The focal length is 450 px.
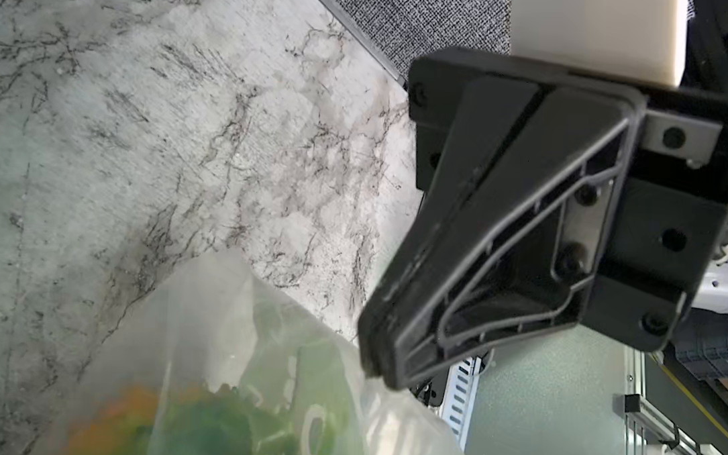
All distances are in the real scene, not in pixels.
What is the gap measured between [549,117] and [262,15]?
43.2cm

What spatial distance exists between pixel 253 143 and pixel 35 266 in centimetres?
18.3

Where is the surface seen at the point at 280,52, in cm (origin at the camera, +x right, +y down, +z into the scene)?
(-7.8, -15.9, 47.6)

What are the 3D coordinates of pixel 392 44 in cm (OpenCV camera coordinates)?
(4.5, -22.8, 62.9)

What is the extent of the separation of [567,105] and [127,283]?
0.319 metres

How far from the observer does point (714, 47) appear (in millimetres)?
148

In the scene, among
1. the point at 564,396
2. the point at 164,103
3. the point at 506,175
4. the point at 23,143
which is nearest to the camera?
the point at 506,175

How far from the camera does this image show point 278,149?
44.0cm

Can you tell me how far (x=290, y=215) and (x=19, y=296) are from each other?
19.4cm

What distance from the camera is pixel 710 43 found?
5.84 inches

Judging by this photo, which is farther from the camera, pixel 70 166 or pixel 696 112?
pixel 70 166

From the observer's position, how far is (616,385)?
0.717 metres

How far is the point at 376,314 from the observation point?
90mm

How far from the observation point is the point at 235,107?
0.426 m

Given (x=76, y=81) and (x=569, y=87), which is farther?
(x=76, y=81)

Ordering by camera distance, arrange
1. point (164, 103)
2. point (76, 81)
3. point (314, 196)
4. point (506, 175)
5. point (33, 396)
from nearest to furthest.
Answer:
1. point (506, 175)
2. point (33, 396)
3. point (76, 81)
4. point (164, 103)
5. point (314, 196)

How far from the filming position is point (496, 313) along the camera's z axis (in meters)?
0.109

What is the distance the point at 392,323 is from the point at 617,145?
67mm

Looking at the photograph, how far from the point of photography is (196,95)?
0.409 metres

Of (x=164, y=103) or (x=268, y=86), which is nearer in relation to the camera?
(x=164, y=103)

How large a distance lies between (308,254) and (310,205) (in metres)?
0.046

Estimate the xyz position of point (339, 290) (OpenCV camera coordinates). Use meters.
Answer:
(-0.020, 0.058, 0.432)

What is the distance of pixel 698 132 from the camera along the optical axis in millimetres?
101
